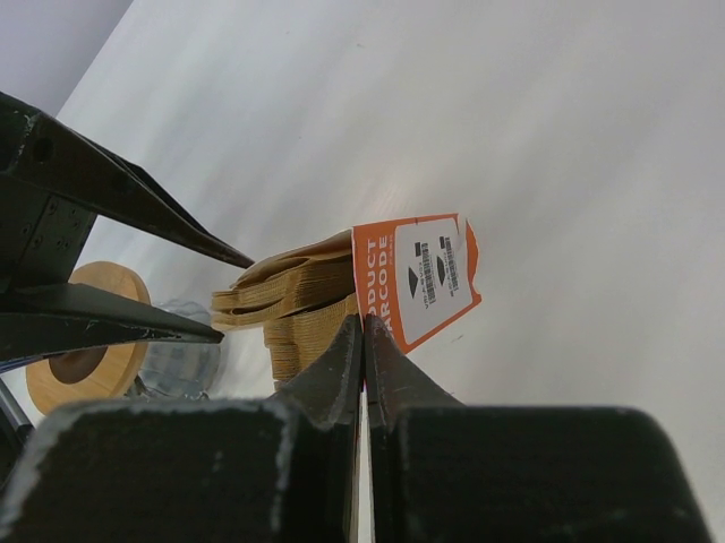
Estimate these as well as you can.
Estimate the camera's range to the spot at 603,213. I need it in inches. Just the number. 12.6
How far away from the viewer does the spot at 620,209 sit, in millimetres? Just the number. 315
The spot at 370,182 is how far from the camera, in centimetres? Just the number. 40.4
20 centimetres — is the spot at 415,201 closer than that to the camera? no
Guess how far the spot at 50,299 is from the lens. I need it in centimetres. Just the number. 18.5
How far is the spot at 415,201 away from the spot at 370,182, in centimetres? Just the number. 4.8
